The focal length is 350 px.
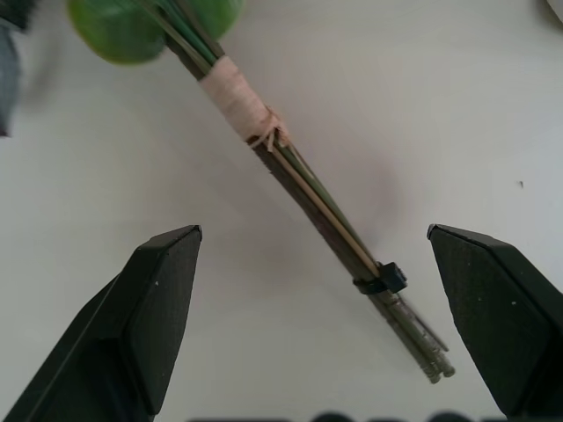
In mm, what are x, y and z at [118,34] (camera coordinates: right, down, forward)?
(-44, -49, 94)

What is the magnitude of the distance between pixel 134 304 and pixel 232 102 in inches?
2.40

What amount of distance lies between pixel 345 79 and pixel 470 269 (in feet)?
0.239

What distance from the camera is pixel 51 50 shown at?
109 millimetres

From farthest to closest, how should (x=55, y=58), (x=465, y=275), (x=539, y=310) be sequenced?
1. (x=55, y=58)
2. (x=465, y=275)
3. (x=539, y=310)

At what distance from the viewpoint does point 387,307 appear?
0.385 feet

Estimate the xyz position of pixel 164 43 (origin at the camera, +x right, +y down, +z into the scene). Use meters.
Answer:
(-0.032, -0.047, 0.096)

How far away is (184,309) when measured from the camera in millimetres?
88

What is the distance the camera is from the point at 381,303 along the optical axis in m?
0.117

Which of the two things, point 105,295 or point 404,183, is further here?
point 404,183

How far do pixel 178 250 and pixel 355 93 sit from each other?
0.079 meters

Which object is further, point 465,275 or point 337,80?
point 337,80

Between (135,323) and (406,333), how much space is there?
0.094m

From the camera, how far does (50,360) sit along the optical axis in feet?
0.187

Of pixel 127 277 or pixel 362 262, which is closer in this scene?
pixel 127 277

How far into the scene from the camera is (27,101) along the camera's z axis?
0.367 feet

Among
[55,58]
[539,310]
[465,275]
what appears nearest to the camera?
[539,310]

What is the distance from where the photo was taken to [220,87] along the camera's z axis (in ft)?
0.316

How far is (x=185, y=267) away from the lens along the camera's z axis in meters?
0.090

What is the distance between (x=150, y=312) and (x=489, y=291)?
70 millimetres

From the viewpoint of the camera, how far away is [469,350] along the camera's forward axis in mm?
83

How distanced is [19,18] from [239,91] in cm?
7.8

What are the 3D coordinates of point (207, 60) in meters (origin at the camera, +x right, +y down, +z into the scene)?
(-0.020, -0.042, 0.094)
